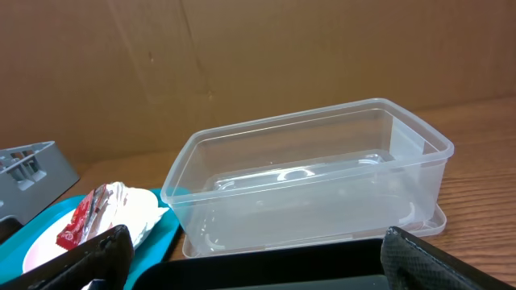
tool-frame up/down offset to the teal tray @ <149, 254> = down 21.0cm
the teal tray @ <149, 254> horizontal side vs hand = left
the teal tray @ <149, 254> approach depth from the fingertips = 18.4cm
